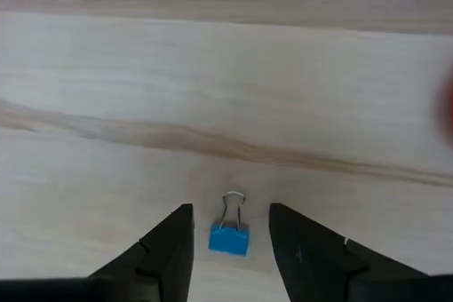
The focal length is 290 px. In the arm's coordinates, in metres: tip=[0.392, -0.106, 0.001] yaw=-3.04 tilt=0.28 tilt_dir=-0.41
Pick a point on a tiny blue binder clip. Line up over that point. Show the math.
Tiny blue binder clip: pixel (229, 239)
Going straight down, the gripper lands at: (231, 209)
Offset right in the picture ≈ 0.000 m
Offset up in the picture ≈ -0.011 m
Picture right, in the arm's axes = (cos(yaw), sin(yaw)) = (cos(-3.04), sin(-3.04)) = (-0.995, -0.101)
Picture up, in the arm's axes = (-sin(yaw), cos(yaw)) = (0.101, -0.995)
Move = offset right × picture right + offset up × picture up = 0.000 × (-0.995, -0.101) + (-0.011) × (0.101, -0.995) = (-0.001, 0.011) m
Goal = tip + move = (0.392, -0.106) + (-0.001, 0.011) = (0.391, -0.095) m
Length of the move = √((-0.001)² + 0.011²) = 0.011 m
Already lined up (within 0.02 m)? 0.011 < 0.02, so yes
